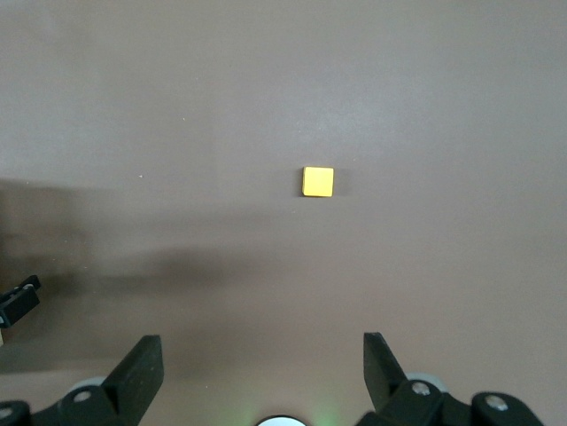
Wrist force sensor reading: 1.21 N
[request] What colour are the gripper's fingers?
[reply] The gripper's fingers are black.
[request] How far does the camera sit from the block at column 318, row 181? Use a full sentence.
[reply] The depth at the block at column 318, row 181 is 61.4 centimeters.
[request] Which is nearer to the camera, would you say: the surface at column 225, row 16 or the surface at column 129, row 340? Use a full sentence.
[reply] In the depth comparison of the surface at column 225, row 16 and the surface at column 129, row 340, the closer one is the surface at column 225, row 16.
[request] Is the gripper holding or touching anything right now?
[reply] No, the gripper isn't holding or touching anything.
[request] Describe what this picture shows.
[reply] A small yellow block sits on a plain grey-brown surface, with black gripper fingers along the bottom edge and another dark device partly visible at the left.
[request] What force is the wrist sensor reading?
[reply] 1.21 N
